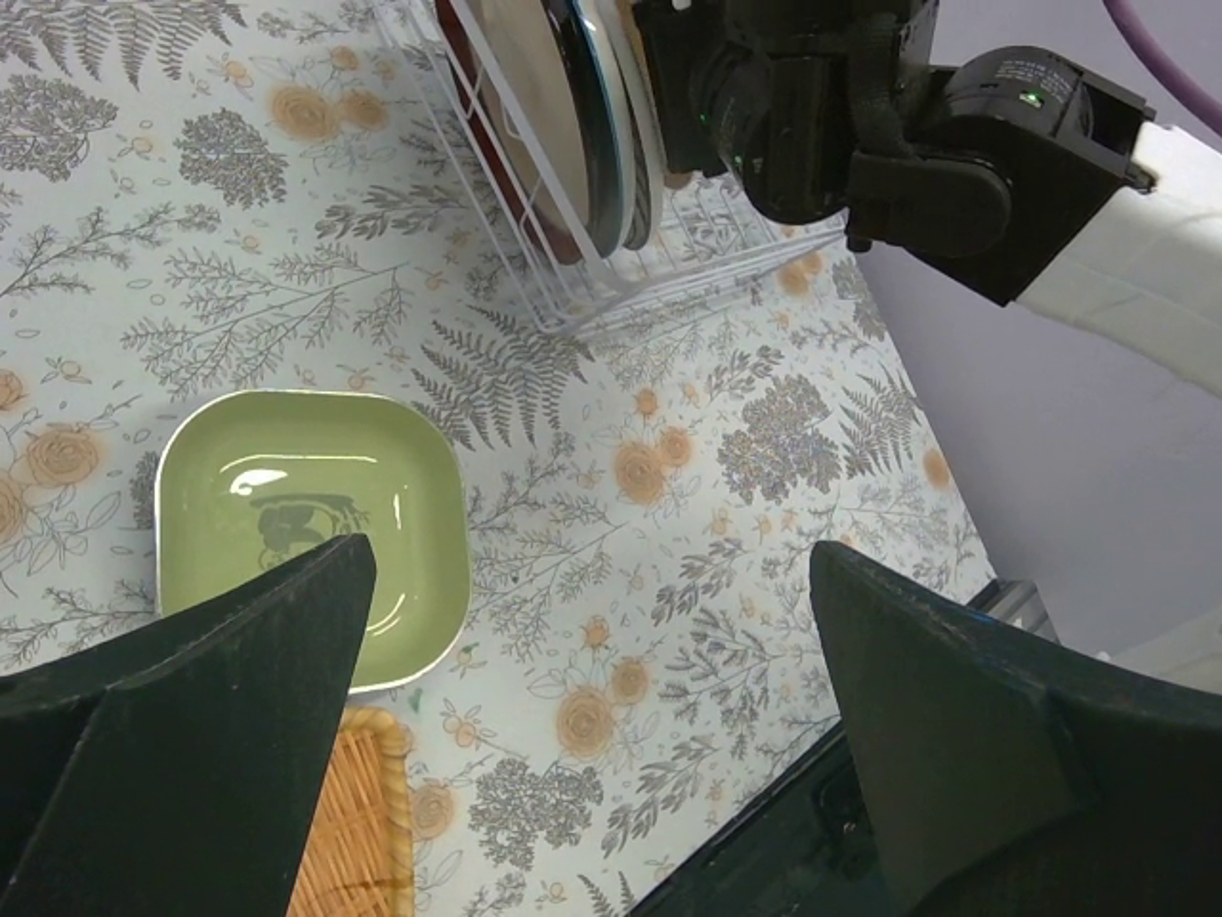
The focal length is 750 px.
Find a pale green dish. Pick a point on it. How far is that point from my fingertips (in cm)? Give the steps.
Where the fingertips would meet: at (589, 556), depth ≈ 14.9 cm
Pale green dish: at (270, 472), depth ≈ 37.7 cm
Forward = object depth - fingertip depth = 37.7 - 14.9 = 22.8 cm
Right of the fingertips ≈ -16.3 cm
Down from the fingertips ≈ -1.4 cm
Straight-line distance = sqrt(forward^2 + right^2 + down^2) = sqrt(22.8^2 + (-16.3)^2 + (-1.4)^2) = 28.1 cm
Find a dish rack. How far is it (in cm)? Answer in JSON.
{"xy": [711, 243], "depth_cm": 63.7}
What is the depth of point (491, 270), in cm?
50.5
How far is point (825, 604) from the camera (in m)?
0.141
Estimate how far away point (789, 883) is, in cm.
50.5
